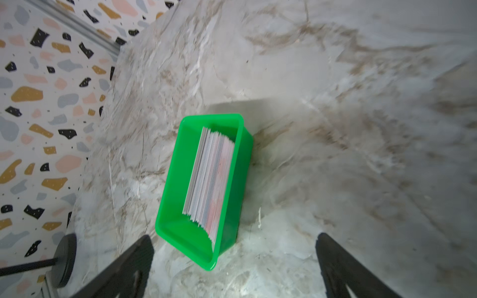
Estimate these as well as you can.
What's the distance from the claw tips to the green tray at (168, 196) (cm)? about 13.0 cm
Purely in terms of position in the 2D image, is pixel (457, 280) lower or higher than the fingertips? lower
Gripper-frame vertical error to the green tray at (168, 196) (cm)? down 5.0 cm
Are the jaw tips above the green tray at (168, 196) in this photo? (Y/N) N
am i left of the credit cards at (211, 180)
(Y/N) N
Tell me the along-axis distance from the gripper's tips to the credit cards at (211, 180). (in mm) about 69 mm
